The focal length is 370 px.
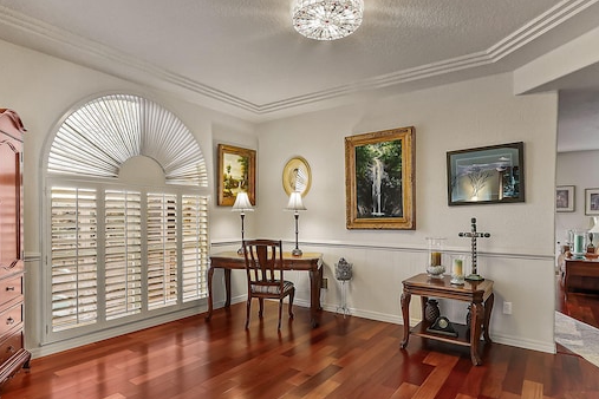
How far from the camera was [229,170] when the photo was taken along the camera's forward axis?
489cm

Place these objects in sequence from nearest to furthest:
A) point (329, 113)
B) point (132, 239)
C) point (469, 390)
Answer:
point (469, 390) < point (132, 239) < point (329, 113)

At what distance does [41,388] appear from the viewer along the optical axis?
2534mm

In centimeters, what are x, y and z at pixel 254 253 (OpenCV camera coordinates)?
(-51, 62, 423)

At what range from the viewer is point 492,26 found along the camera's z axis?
2.80 m

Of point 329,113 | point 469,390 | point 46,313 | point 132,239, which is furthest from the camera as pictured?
point 329,113

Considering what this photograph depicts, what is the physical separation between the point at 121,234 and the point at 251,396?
2.10m

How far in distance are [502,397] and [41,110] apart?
4.13 m

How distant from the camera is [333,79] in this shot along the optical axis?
12.7 ft

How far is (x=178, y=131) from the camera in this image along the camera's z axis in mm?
4276

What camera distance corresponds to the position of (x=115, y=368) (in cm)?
288

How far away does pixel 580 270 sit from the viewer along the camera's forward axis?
210 inches

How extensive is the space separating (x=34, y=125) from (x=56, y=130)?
0.50 ft

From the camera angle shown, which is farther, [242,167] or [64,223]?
[242,167]

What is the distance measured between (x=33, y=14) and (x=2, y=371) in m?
2.43

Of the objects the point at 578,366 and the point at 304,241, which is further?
the point at 304,241

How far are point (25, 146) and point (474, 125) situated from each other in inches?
158

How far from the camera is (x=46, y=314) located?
10.2ft

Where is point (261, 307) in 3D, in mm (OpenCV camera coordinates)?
(-443, 1266, 4317)

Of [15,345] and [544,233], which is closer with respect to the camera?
[15,345]

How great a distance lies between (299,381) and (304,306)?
7.10 feet

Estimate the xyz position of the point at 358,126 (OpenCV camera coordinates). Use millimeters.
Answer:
(696, -853, 4438)

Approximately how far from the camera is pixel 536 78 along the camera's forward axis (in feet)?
10.5
